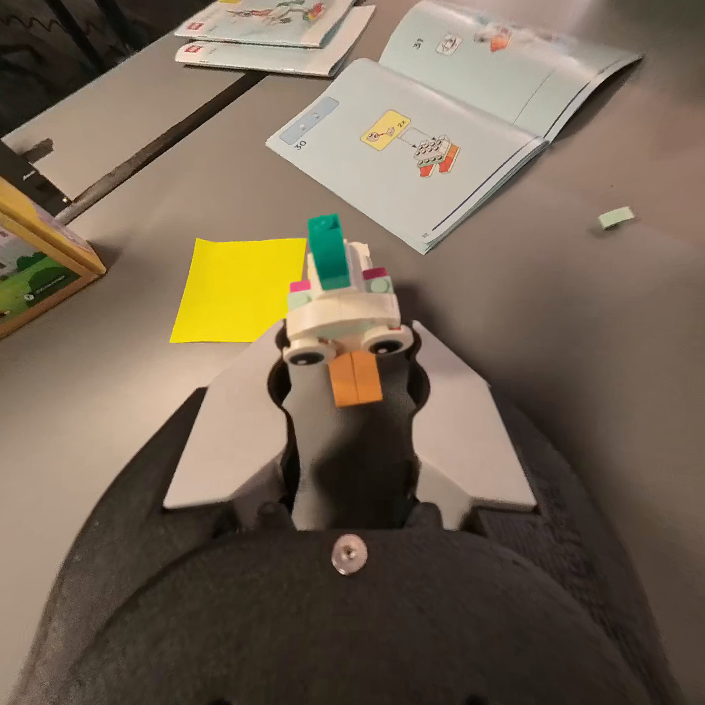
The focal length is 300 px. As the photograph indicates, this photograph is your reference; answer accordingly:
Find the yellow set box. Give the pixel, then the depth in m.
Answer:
(34, 274), 0.182 m

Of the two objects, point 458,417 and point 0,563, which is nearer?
point 458,417

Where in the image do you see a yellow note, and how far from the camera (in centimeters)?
(236,290), 19.1 centimeters

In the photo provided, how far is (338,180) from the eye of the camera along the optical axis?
0.216 metres

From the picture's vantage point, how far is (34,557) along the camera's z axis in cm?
14.3

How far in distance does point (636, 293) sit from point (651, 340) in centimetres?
2.8

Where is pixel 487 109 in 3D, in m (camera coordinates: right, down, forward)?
(0.102, -0.183, 0.223)

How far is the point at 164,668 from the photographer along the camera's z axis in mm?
39

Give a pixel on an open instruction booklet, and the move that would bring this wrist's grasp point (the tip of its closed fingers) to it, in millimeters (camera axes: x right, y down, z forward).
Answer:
(419, 145), offset (49, -135, 62)

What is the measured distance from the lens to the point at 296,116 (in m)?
0.248

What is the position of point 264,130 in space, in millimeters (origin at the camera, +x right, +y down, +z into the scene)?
(-74, -188, 251)

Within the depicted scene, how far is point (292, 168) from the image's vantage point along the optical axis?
9.02 inches

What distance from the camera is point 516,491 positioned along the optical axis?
6.4 cm

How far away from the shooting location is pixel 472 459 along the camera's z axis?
7.1cm

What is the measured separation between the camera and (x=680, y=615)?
0.110m

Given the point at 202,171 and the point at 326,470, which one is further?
the point at 202,171

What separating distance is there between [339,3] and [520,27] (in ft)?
0.658

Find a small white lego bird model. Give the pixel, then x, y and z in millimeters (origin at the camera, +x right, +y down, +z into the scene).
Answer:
[341, 309], at (-3, -12, 80)

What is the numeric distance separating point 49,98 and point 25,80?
0.295 metres

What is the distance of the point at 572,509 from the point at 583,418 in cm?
10.2

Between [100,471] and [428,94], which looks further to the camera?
[428,94]

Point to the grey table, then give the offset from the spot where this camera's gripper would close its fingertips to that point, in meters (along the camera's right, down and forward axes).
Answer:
[534, 343], offset (0.096, 0.010, 0.004)
